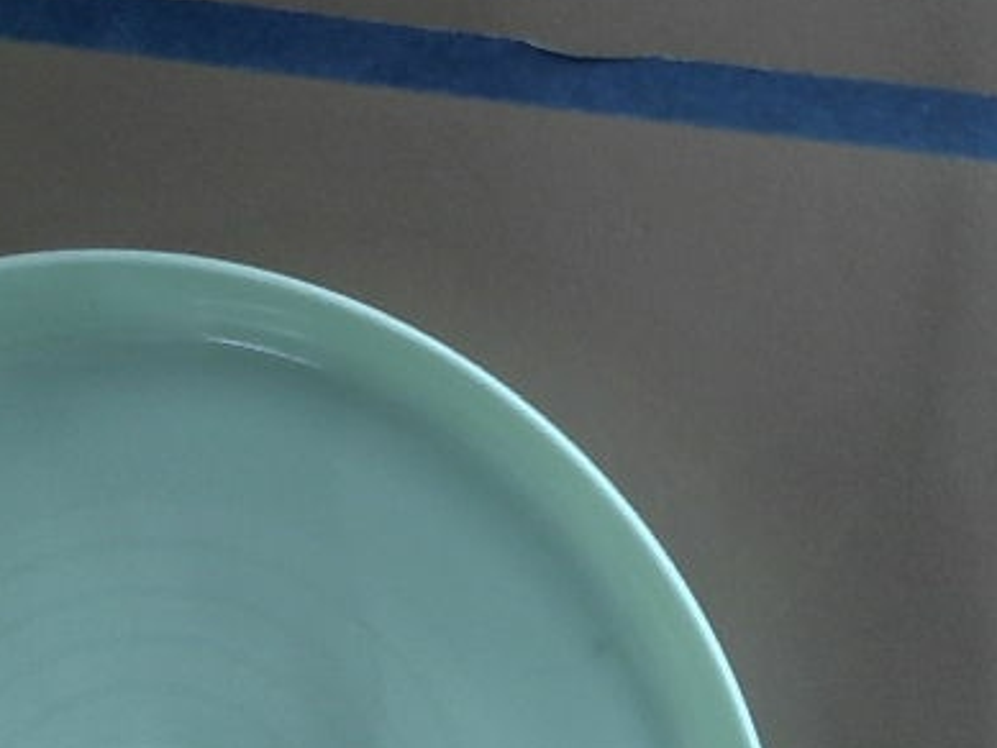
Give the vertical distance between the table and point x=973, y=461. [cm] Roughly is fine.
0 cm
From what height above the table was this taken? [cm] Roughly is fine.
18 cm
